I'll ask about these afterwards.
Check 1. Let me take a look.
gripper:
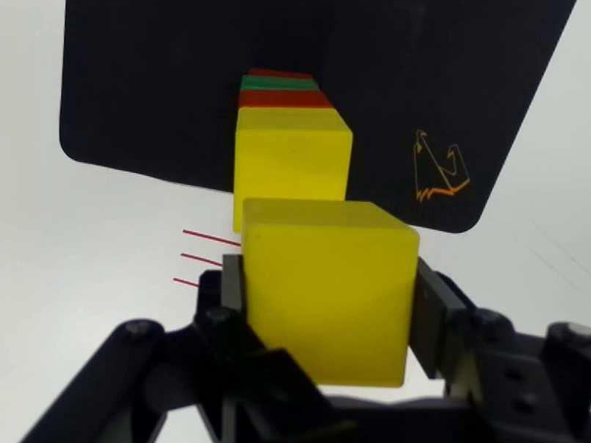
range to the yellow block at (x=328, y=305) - 6.4 in
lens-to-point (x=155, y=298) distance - 19.5 in
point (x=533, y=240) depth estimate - 19.5 in
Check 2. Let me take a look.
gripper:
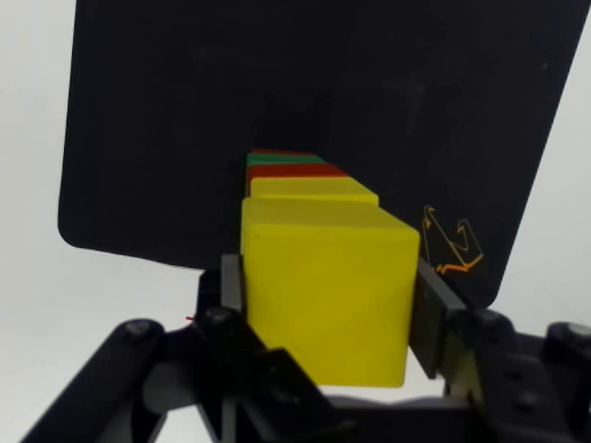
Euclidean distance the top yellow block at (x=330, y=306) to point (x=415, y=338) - 1.0 in
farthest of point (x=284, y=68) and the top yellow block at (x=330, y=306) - point (x=284, y=68)
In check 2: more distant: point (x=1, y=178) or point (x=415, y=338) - point (x=1, y=178)
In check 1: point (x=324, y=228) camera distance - 6.2 in
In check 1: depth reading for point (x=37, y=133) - 16.8 in
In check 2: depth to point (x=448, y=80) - 16.5 in
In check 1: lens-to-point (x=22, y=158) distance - 17.1 in
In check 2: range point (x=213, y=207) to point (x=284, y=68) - 4.6 in
